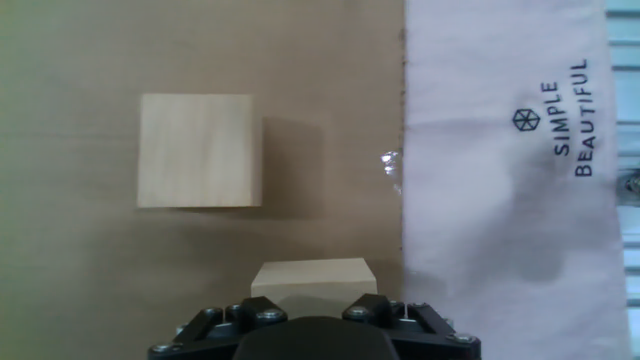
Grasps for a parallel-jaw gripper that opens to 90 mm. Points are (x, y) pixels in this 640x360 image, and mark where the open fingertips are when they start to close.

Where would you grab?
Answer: [[172, 92], [251, 219]]

